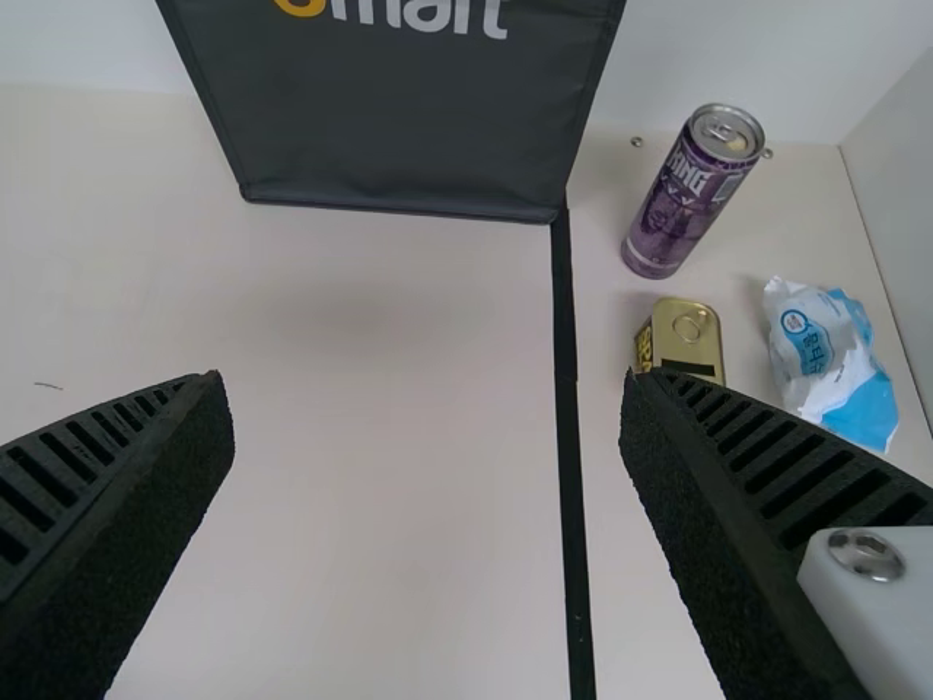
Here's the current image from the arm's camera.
Tip to tip, the purple can measures about 6.1 in.
The estimated width of the purple can is 2.2 in.
The range from the camera to the blue-white packet is 17.1 in.
